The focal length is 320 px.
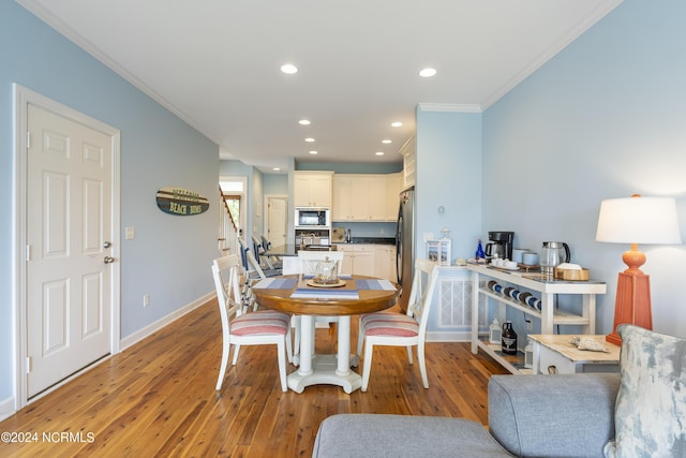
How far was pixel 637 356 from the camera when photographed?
1039 mm

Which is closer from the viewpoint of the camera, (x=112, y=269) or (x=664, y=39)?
(x=664, y=39)

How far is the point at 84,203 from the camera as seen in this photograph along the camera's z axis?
2.61 m

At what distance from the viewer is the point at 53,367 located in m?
2.35

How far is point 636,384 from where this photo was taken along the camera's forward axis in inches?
39.6

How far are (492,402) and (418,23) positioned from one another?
7.48ft

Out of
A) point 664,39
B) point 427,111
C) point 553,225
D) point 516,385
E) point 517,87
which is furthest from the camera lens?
point 427,111

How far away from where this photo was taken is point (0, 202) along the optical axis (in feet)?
6.38

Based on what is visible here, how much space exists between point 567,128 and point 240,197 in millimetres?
6714

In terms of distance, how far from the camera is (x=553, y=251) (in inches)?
87.7

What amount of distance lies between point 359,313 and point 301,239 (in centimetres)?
465

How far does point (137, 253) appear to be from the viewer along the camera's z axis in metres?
3.32

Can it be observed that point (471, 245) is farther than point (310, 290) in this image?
Yes

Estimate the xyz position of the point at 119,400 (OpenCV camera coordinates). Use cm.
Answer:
(-153, 117, 222)

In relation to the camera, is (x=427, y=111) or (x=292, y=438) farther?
(x=427, y=111)

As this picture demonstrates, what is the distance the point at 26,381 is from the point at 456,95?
168 inches

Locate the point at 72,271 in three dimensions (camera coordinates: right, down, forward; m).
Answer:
(-2.09, 0.33, 2.50)

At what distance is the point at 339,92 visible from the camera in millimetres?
3361

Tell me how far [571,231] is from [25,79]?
12.6 ft

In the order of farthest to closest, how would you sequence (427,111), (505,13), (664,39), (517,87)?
(427,111) > (517,87) > (505,13) > (664,39)

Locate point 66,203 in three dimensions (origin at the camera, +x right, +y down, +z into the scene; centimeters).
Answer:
(-208, -19, 244)

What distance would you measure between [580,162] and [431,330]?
2.14 meters

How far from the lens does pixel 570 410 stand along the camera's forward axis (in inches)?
42.8
